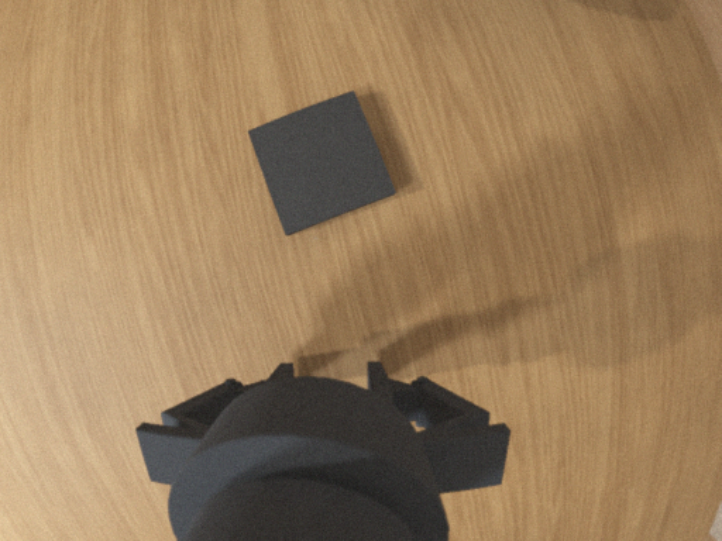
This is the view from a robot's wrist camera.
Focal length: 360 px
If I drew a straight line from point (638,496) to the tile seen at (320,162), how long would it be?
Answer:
Around 33.2 centimetres
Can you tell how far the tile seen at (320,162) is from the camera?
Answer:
Around 15.5 centimetres
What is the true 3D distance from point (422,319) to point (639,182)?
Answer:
Around 15.9 centimetres
